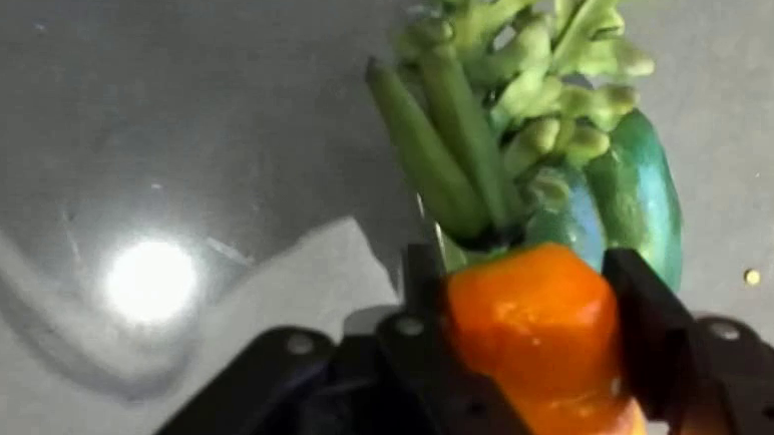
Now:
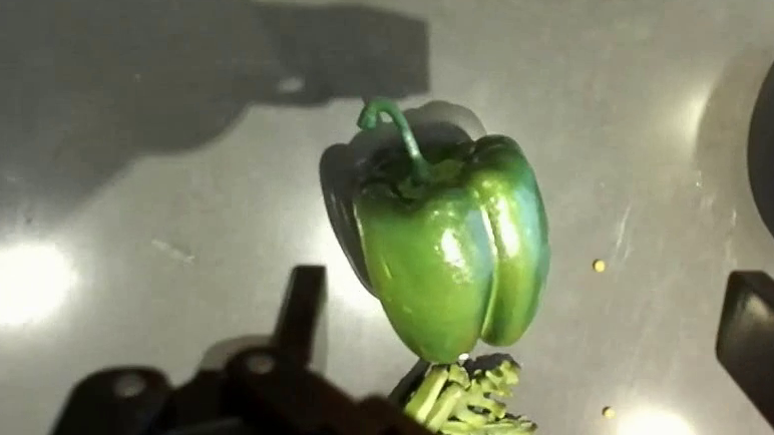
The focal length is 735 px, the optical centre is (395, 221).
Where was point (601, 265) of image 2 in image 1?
[754, 276]
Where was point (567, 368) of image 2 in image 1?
hidden
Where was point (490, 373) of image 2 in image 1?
hidden
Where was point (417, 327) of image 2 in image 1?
hidden
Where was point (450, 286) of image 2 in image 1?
hidden
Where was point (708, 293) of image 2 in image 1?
out of view
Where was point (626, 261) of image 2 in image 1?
out of view
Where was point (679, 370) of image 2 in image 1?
out of view
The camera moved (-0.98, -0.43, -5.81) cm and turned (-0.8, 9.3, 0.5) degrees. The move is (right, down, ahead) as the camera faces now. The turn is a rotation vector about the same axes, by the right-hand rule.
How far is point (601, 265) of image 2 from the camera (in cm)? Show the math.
In image 1: (754, 276)
Lens distortion: small
Without the rotation = (754, 276) rotated by (0.8, -9.3, -0.5) degrees = (616, 260)
Shift in x = 616 - 601 = 15 px
Pixels from centre = 616 - 395 = 221 px
Depth = (focal length * move right - pixels from centre * move ahead) / shift = (735 * (-0.98) - 221 * (-5.81)) / 15 = (-720.3 - (-1284.01)) / 15 = 563.71 / 15 = 37.6 cm
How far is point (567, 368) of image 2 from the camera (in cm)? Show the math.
In image 1: hidden, so can't triangulate
Depth ≈ 37.6 cm
